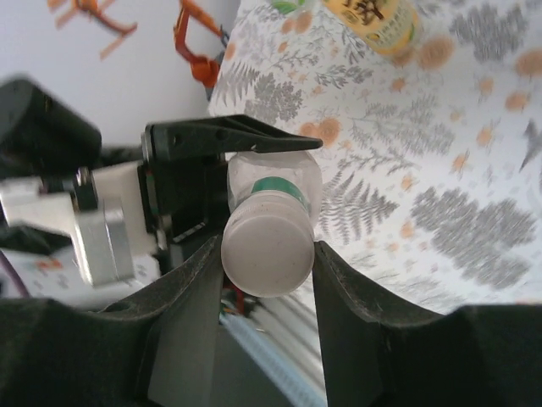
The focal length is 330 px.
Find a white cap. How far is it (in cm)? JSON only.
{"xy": [268, 242], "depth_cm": 13.4}
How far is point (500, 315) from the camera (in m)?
0.03
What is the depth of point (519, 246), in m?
0.32
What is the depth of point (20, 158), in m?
0.21
